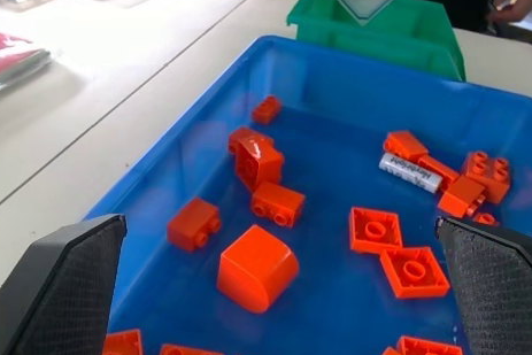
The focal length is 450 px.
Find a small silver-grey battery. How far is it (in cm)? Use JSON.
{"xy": [396, 166], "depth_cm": 33.1}
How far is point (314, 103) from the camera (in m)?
0.39
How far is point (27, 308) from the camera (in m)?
0.06
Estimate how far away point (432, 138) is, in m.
0.37
